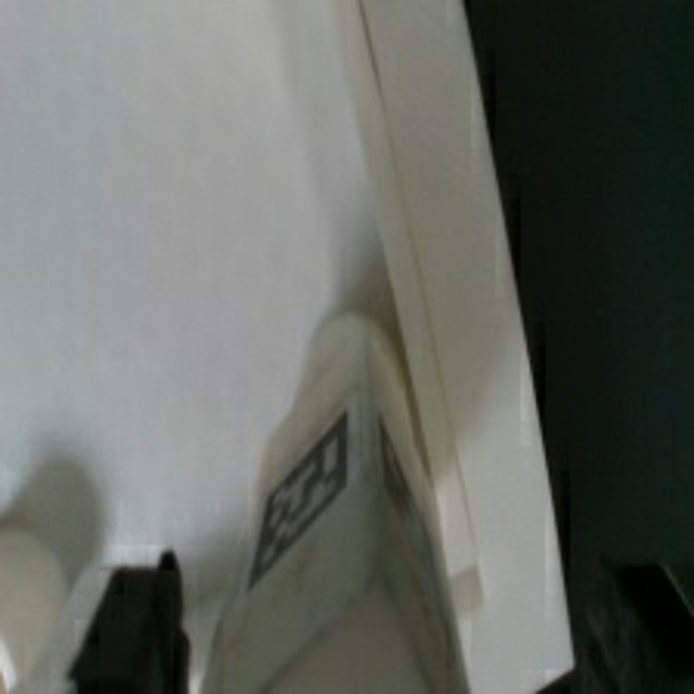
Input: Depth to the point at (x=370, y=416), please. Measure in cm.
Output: Maybe 9.2 cm.
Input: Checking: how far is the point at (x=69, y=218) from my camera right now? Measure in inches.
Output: Looks like 5.7 in.
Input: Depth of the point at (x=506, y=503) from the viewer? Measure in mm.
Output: The point at (x=506, y=503) sits about 129 mm away.
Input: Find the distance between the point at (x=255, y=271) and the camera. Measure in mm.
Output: It's roughly 146 mm from the lens.
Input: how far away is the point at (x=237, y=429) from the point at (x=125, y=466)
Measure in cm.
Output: Straight line: 3.6 cm.
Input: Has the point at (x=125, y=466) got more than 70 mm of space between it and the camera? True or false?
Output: True
